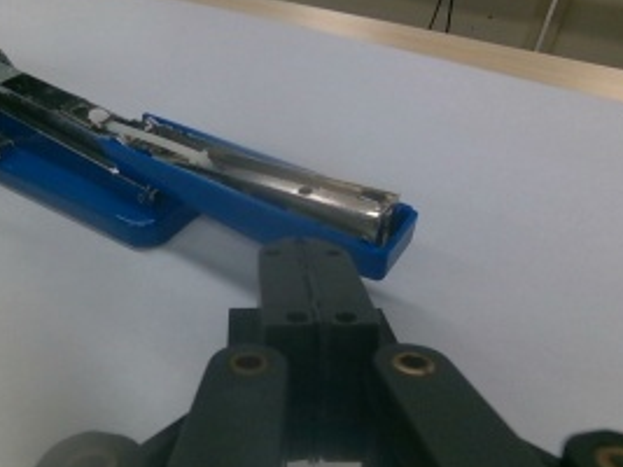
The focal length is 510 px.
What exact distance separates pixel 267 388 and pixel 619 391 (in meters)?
0.131

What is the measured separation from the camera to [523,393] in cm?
14.8

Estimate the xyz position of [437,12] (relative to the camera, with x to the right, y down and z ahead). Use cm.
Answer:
(31.6, -56.1, 134.9)

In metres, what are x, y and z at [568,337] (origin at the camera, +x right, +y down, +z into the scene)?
(0.078, 0.032, 0.164)

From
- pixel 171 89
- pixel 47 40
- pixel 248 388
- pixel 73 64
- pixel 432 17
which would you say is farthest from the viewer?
pixel 432 17

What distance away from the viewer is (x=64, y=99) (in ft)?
0.658

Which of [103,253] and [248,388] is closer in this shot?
[248,388]

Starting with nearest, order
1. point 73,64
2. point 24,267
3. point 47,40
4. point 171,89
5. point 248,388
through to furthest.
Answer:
1. point 248,388
2. point 24,267
3. point 171,89
4. point 73,64
5. point 47,40

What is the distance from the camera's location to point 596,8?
1.238 metres

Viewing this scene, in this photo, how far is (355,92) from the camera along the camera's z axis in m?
0.283

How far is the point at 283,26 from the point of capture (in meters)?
0.353

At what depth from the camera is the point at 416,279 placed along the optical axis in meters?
0.180

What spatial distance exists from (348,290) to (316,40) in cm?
28.8

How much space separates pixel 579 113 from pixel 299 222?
19.7 centimetres

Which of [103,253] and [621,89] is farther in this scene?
[621,89]

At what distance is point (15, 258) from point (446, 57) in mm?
318

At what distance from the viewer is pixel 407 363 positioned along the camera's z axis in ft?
0.225

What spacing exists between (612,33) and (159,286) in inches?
54.84

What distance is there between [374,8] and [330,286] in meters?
1.467

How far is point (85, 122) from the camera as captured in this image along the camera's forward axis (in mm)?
190

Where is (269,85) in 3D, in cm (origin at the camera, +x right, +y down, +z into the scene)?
(-2.4, -8.3, 28.6)

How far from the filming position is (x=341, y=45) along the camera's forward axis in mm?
331

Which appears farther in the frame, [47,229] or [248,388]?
[47,229]
